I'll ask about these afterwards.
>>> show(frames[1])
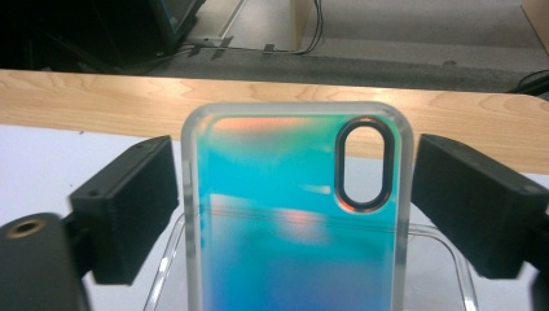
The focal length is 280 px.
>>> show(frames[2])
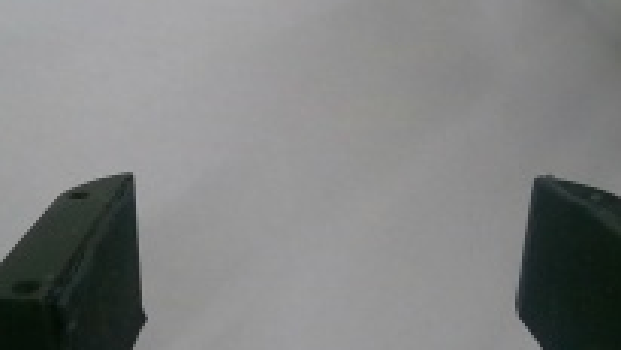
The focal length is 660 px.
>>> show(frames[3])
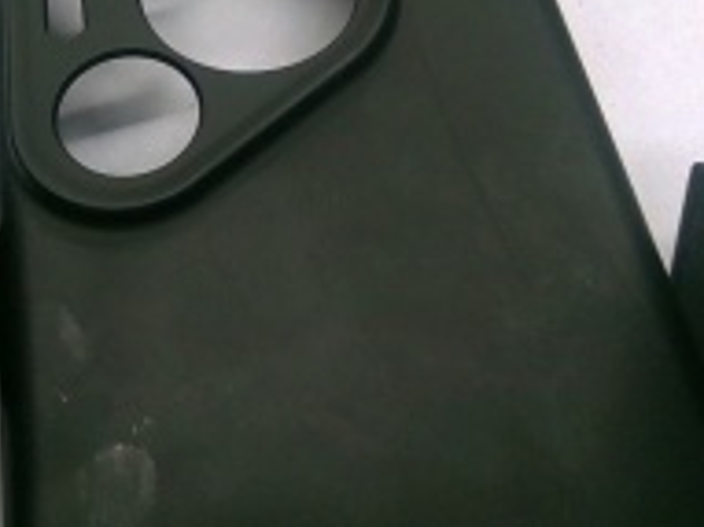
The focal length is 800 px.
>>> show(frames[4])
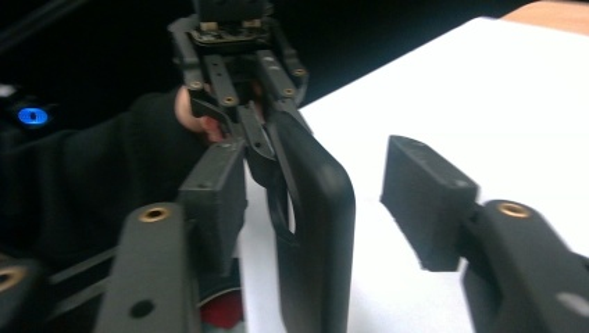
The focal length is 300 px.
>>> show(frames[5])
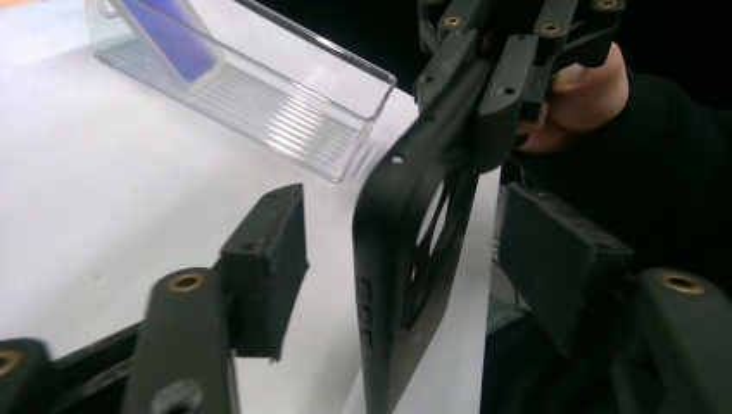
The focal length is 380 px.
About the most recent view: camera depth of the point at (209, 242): 0.26 m.
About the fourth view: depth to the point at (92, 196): 0.32 m.
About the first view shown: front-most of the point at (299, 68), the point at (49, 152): The point at (49, 152).
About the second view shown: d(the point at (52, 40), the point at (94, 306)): 0.15 m.
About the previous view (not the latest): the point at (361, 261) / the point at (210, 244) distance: 0.23 m.
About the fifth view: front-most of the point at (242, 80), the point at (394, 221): The point at (394, 221).
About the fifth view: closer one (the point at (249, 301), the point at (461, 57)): The point at (249, 301).
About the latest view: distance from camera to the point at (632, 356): 0.07 m.
